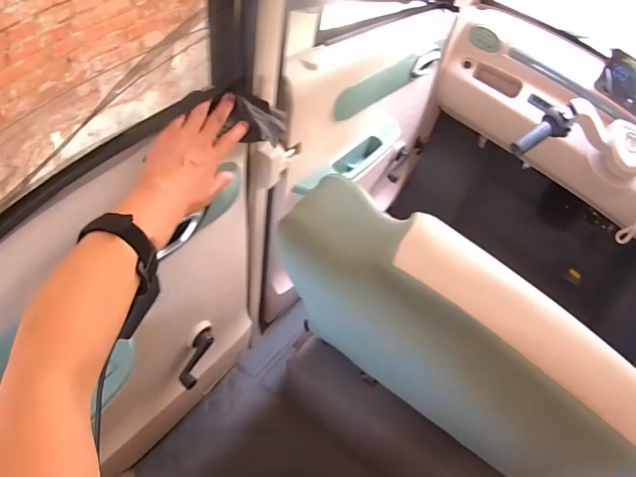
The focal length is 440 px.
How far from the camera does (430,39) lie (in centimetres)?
89.1

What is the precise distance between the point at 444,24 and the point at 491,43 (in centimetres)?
14.9

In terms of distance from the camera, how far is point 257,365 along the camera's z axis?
41.67 inches

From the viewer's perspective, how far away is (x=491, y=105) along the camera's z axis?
3.421 ft

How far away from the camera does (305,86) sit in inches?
23.82

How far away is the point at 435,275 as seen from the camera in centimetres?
33.7

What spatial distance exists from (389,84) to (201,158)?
50.7 centimetres

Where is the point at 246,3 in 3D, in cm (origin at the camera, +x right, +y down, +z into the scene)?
(-7.5, -26.4, 43.5)

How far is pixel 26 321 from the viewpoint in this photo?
0.776ft

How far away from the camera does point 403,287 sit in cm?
35.9

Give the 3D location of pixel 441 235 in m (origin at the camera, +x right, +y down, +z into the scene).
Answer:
(0.102, -0.004, 0.354)

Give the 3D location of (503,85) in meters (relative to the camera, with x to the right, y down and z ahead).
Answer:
(0.466, -0.397, 0.995)

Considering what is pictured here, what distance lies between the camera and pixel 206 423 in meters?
0.935

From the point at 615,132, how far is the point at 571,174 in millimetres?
185

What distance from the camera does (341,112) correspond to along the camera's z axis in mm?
726

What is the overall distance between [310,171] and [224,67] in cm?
30.3

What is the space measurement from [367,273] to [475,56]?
88.1 cm
